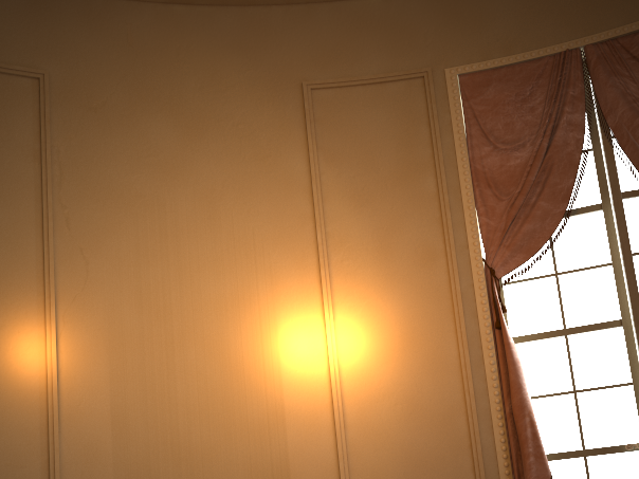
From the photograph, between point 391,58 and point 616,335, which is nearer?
point 616,335

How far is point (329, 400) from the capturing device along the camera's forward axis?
4.62 metres

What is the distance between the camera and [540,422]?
4.73 meters

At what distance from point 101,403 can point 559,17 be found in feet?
10.1

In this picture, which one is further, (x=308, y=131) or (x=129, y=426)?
(x=308, y=131)

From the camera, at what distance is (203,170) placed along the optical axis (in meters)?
4.93

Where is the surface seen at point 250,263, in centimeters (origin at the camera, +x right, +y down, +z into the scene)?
(-35, 13, 481)

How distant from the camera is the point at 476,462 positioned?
448 centimetres

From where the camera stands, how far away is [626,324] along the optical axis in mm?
4687

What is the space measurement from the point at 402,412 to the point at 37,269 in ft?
6.24

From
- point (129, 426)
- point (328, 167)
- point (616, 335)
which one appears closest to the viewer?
point (129, 426)

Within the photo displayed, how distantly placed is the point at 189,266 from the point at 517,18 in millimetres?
2189

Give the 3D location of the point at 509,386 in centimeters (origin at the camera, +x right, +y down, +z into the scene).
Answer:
(92, 72, 454)

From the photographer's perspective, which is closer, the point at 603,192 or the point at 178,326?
the point at 178,326

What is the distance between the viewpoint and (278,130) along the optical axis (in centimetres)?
508

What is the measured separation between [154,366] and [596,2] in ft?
9.61

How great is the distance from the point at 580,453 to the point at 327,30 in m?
2.63

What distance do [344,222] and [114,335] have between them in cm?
132

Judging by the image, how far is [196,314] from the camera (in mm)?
4660

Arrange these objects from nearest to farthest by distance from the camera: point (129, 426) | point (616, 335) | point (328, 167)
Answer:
1. point (129, 426)
2. point (616, 335)
3. point (328, 167)

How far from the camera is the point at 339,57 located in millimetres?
5235

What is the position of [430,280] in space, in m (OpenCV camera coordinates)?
(0.56, 0.21, 4.81)

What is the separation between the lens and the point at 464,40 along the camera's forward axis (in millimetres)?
5183
